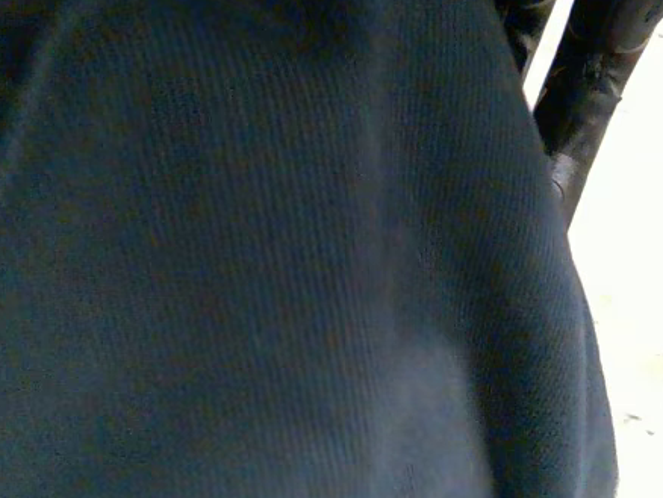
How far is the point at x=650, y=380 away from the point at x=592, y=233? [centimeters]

13.3 centimeters.

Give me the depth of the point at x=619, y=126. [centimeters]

51.7 centimeters.

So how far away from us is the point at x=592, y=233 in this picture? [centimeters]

52.3 centimeters.

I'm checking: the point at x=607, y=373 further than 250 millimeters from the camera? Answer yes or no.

Yes.

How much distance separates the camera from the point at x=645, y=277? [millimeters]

504 millimeters.

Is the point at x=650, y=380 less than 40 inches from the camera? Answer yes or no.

Yes.

